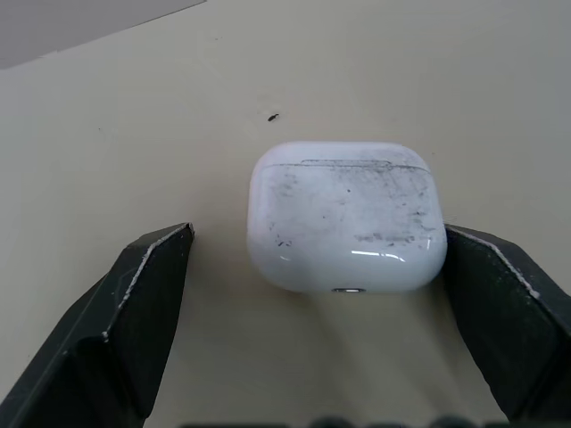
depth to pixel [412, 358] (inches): 3.5
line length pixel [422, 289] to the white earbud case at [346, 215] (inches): 1.3
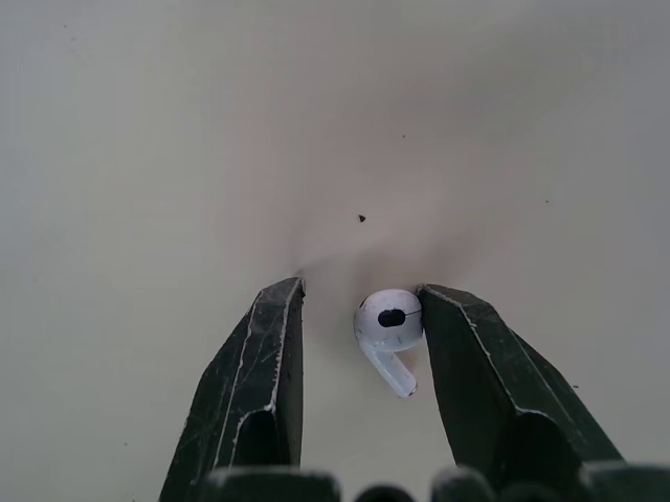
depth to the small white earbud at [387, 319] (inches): 3.9
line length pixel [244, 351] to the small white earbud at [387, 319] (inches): 1.6
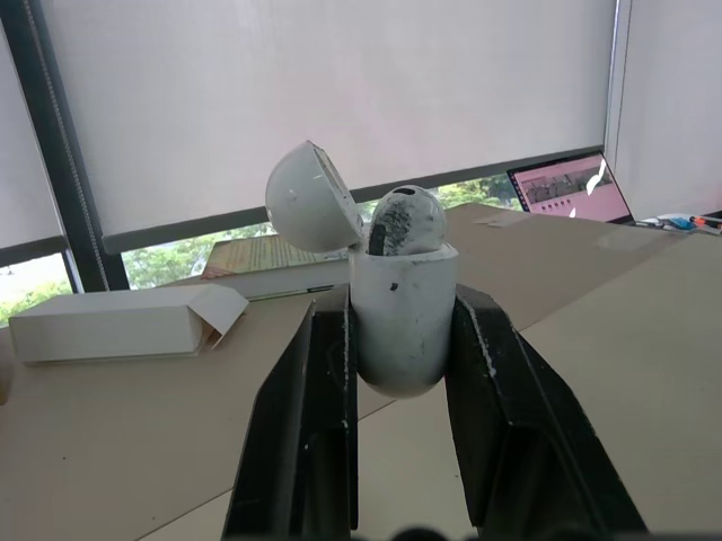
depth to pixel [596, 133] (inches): 48.4
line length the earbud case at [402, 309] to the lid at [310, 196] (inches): 1.0
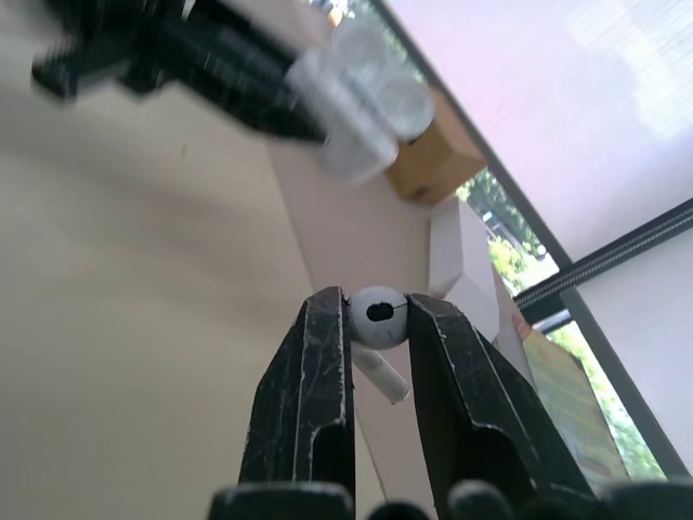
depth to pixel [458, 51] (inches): 33.9
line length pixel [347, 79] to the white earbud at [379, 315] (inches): 4.0
